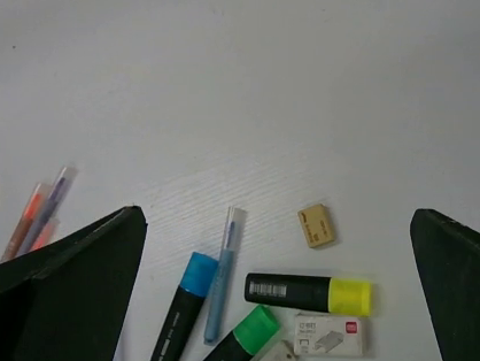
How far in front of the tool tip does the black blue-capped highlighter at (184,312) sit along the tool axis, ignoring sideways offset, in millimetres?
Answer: 69 mm.
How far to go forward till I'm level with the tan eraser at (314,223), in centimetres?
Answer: 12.2 cm.
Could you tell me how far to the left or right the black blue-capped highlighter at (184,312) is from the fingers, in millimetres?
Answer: Left: 78 mm.
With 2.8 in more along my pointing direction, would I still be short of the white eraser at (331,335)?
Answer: No.
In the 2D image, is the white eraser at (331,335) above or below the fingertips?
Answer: Below.
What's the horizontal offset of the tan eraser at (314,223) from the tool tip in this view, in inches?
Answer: Right: 1.2 in.
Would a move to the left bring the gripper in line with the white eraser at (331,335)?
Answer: No.
